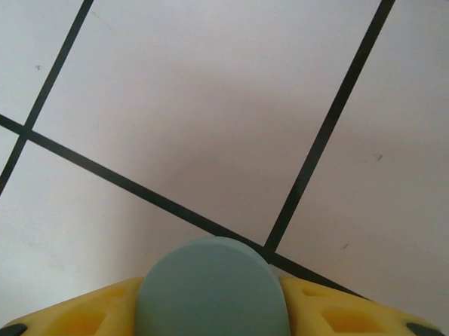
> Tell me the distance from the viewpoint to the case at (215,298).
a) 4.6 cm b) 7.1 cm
b
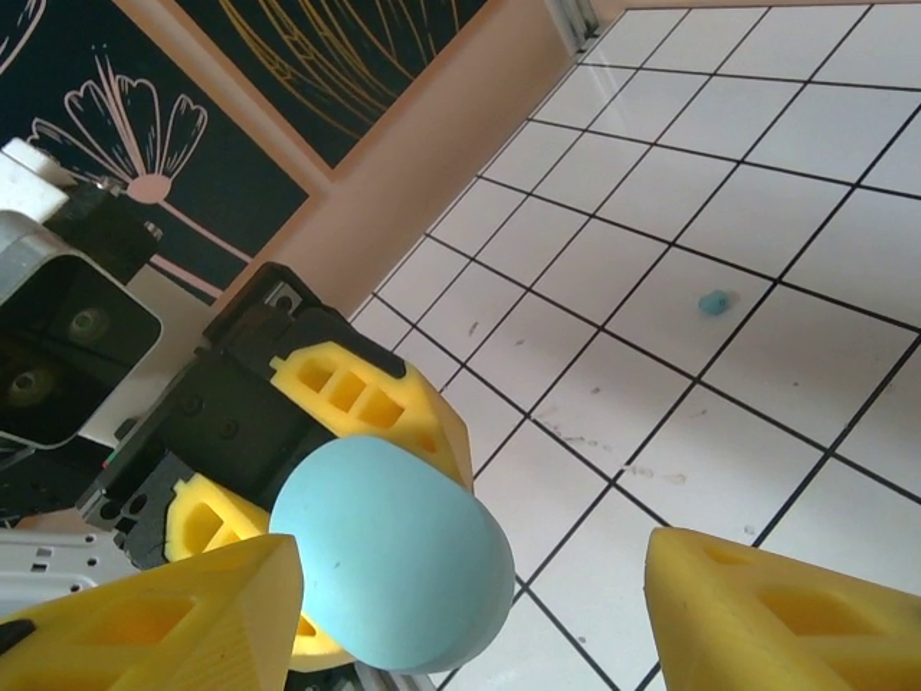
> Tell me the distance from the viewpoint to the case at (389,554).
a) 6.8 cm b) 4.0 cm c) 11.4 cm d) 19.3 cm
c
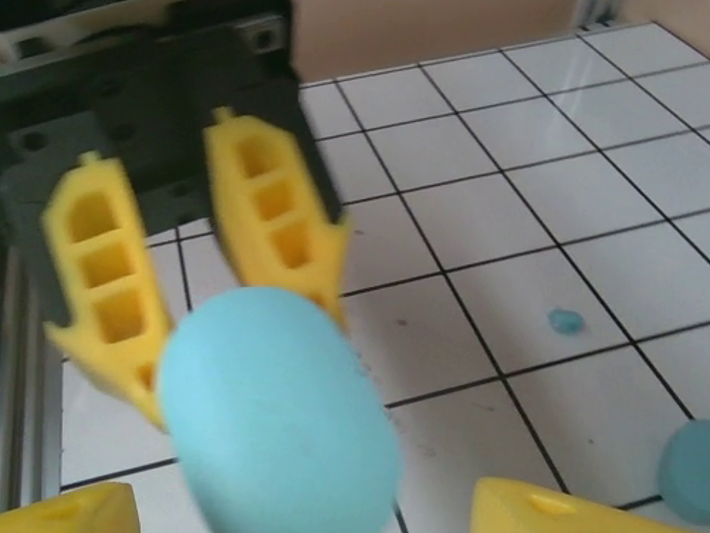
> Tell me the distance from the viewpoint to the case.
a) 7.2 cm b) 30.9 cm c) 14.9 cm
b
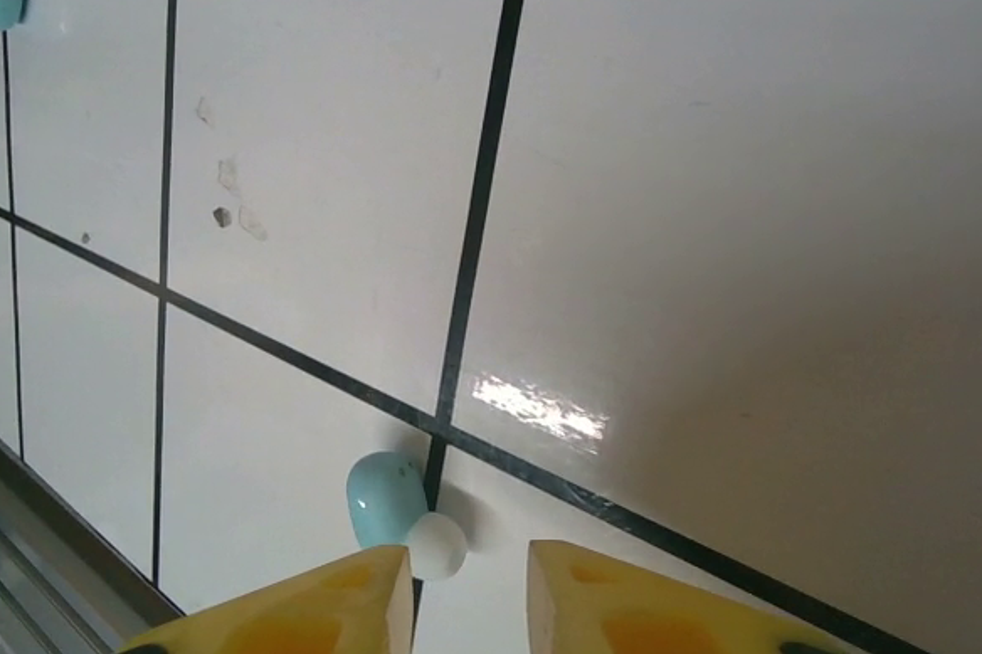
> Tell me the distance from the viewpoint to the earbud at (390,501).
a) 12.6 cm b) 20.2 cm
a
